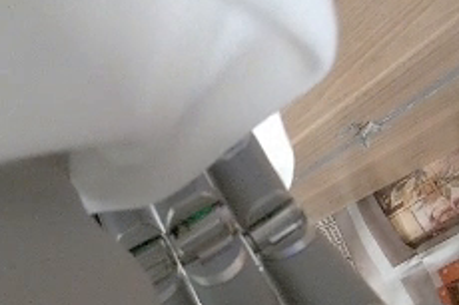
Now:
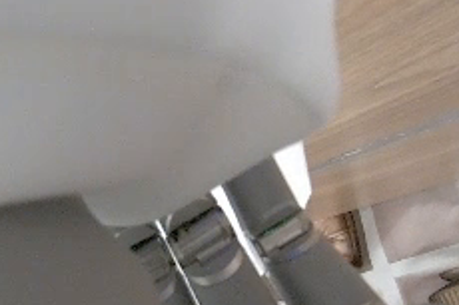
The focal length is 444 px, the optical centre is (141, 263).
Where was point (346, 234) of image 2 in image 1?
out of view
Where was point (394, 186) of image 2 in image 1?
out of view
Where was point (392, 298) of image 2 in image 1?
out of view
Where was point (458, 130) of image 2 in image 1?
out of view
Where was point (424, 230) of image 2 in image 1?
out of view
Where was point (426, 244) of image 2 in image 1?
out of view
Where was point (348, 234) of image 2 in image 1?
out of view
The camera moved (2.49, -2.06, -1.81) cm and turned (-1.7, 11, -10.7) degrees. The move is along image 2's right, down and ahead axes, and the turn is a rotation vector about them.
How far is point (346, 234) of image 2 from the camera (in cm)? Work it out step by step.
In image 1: out of view, so can't triangulate
Depth by eye: about 60.7 cm
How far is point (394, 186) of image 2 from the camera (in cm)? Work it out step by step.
In image 1: out of view, so can't triangulate
Depth by eye: about 47.9 cm
